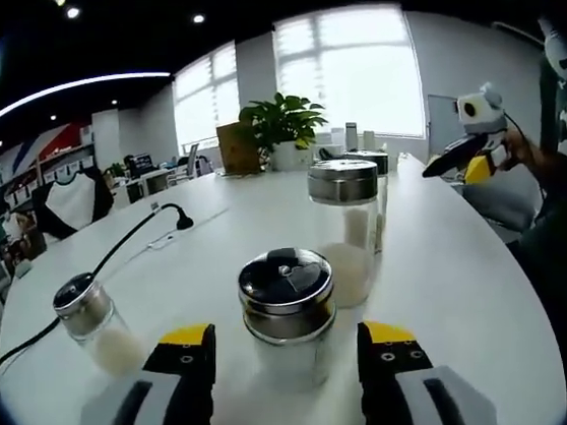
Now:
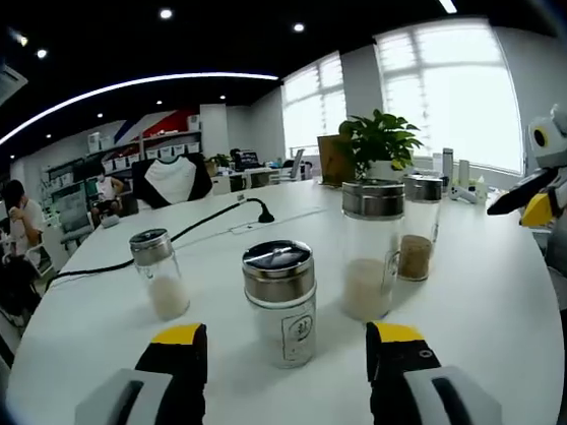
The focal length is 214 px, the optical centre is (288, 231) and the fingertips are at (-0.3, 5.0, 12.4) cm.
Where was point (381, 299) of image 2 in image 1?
[362, 285]
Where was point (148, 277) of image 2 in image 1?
[90, 342]
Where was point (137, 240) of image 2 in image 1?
[63, 301]
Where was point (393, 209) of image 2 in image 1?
[370, 191]
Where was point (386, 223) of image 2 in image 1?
[364, 206]
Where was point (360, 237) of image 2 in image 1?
[334, 224]
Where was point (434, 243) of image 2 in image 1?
[383, 215]
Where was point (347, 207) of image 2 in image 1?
[317, 194]
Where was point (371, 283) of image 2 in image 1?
[351, 270]
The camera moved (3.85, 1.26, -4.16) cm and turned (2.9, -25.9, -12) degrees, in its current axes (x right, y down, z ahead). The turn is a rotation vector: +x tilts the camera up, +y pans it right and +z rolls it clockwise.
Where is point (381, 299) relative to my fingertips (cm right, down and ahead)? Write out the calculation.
Same point in image 1: (362, 285)
Lens distortion: significant, but it mostly cancels in the depth
Corrected for the turn = (362, 285) rotated by (-2.9, 25.9, 12) degrees = (482, 348)
Disparity in x = 482 - 381 = 101 px
Pixels from centre = 482 - 288 = 194 px
Depth = (focal length · move right - pixels from centre · move ahead) / disparity = (214 · 3.85 - 194 · (-4.16)) / 101 = (823.9 - (-807.04)) / 101 = 1630.94 / 101 = 16.1 cm
Right of the camera ≈ 7.8 cm
Down from the camera ≈ 5.7 cm
Offset = (right, down, depth) - fingertips = (7.8, 5.7, 16.1) - (-0.3, 5.0, 12.4) = (8.1, 0.7, 3.7) cm
Would the fingertips close on that exact spot? no
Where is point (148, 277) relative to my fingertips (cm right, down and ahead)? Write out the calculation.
Same point in image 1: (90, 342)
Lens distortion: too large to triangulate
Depth ≈ 16.9 cm
Right of the camera ≈ -13.3 cm
Down from the camera ≈ 4.3 cm
Offset = (right, down, depth) - fingertips = (-13.3, 4.3, 16.9) - (-0.3, 5.0, 12.4) = (-13.0, -0.7, 4.5) cm
Would the fingertips close on that exact spot? no
